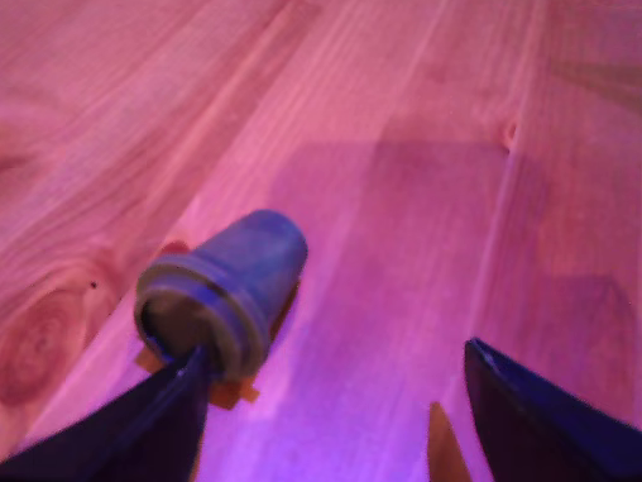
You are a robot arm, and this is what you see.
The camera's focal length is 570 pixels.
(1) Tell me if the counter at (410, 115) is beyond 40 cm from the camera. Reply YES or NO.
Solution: NO.
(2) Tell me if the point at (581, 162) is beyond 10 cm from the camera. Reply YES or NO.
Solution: YES.
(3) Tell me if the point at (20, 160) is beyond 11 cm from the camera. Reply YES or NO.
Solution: YES.
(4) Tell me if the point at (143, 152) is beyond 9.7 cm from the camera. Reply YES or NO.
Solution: YES.
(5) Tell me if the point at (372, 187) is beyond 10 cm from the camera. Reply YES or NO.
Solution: YES.
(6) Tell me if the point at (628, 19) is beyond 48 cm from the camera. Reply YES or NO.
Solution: NO.
